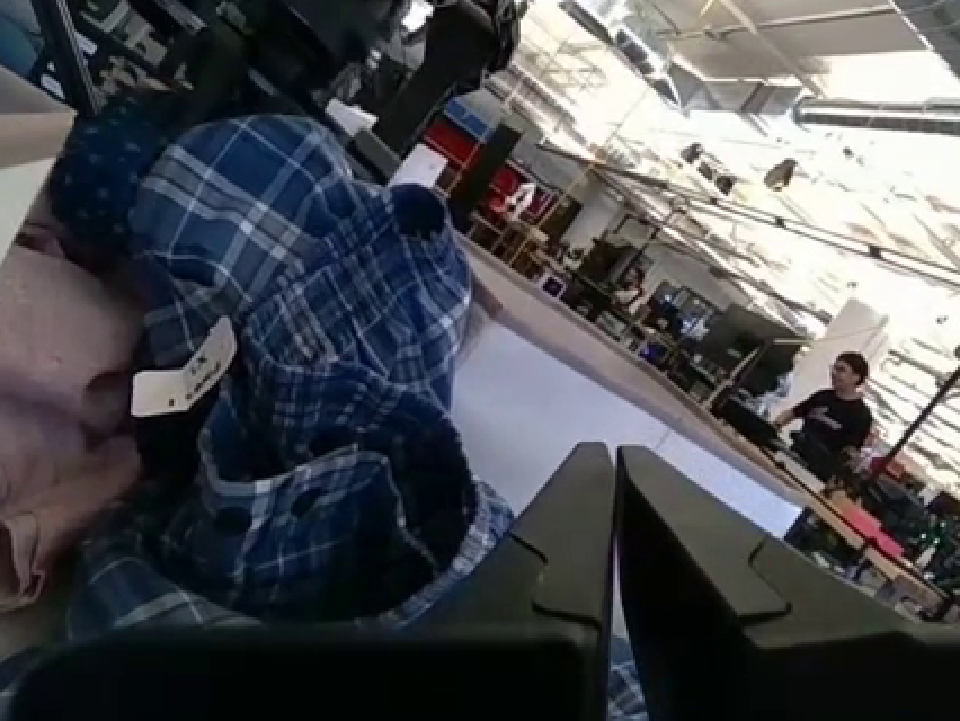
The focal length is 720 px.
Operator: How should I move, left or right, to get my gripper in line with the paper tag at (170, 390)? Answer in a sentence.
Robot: The paper tag at (170, 390) lies to the gripper's left.
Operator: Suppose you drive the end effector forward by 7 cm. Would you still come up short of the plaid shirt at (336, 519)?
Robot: yes
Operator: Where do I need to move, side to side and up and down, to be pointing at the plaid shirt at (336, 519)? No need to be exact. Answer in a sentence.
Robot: In the plane normal to the approach direction, the tool must move to align with the plaid shirt at (336, 519) by 7 cm left and 7 cm down.
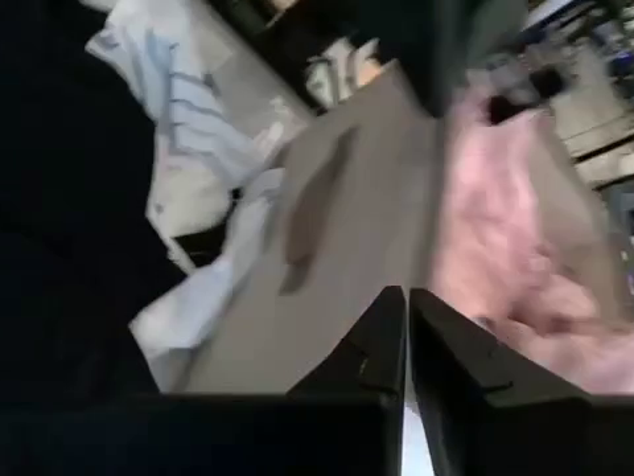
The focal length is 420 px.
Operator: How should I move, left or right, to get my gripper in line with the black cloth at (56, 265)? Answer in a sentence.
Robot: The black cloth at (56, 265) lies to the gripper's left.
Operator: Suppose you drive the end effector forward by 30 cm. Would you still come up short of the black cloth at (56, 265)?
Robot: no
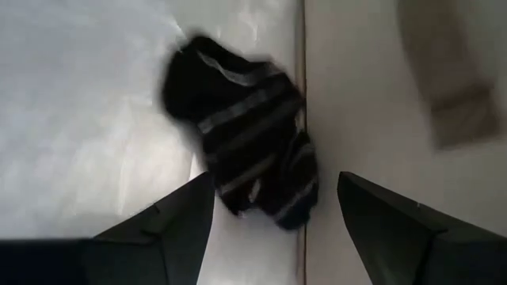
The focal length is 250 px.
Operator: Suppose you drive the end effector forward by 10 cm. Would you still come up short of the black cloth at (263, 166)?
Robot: no
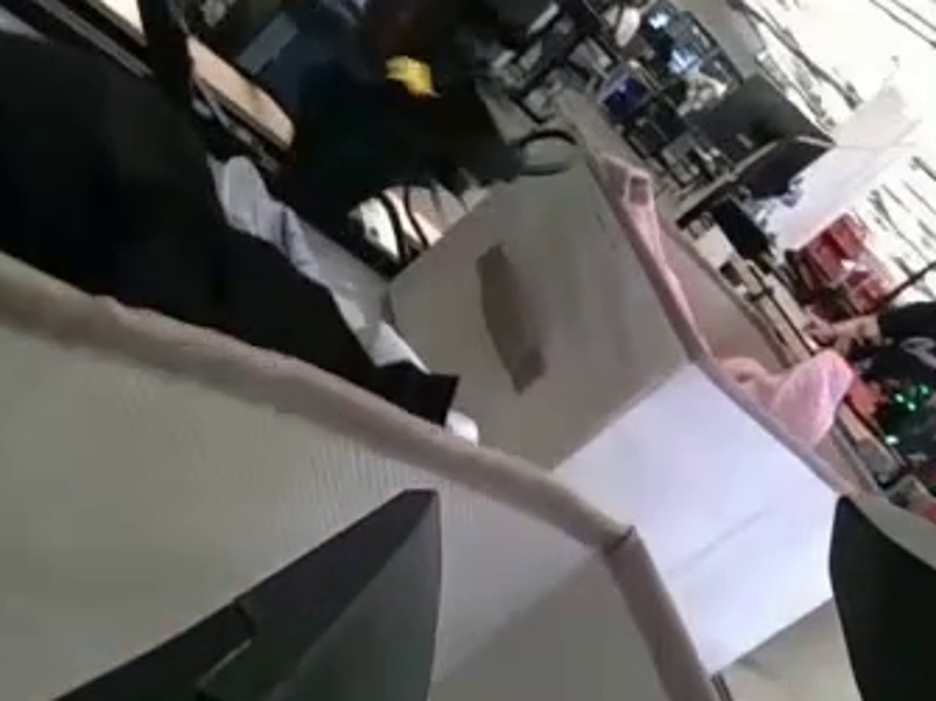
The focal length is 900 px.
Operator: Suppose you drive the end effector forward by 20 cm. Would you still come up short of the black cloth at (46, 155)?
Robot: yes
